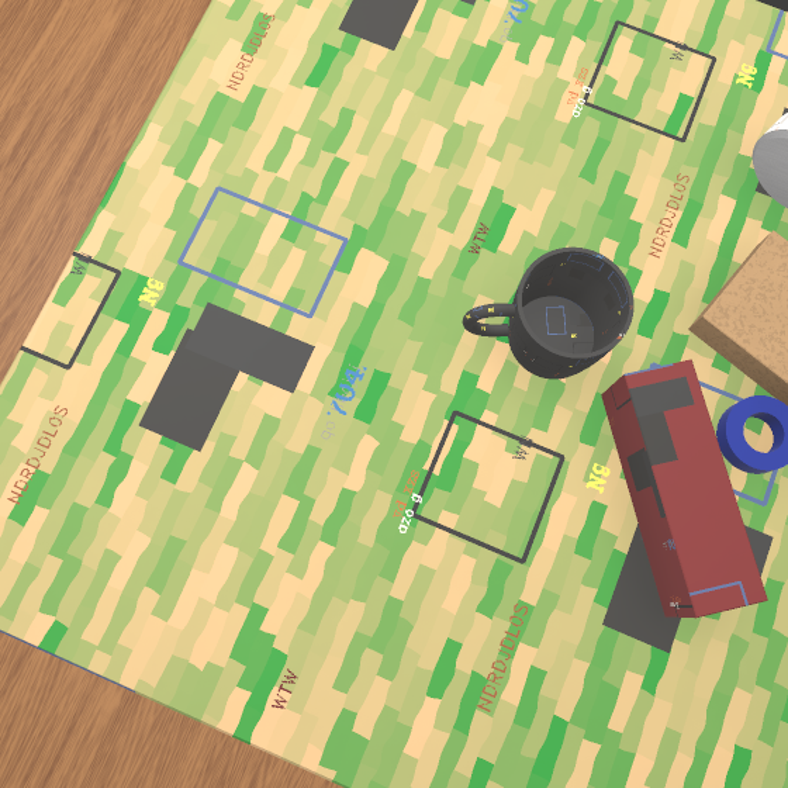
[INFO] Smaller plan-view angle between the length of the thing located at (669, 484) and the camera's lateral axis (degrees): 77 degrees
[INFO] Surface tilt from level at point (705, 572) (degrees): 0 degrees
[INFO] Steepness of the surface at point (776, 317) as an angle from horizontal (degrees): 0 degrees
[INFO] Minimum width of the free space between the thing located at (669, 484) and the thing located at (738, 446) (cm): 2.8 cm
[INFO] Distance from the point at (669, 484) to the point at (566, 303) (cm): 17.7 cm
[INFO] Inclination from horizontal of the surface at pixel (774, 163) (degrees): 90 degrees
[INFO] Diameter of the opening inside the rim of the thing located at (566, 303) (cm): 7.8 cm
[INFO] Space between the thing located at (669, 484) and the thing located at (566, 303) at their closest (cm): 1.9 cm
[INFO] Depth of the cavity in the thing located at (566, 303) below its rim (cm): 8.0 cm
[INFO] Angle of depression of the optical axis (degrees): 76 degrees
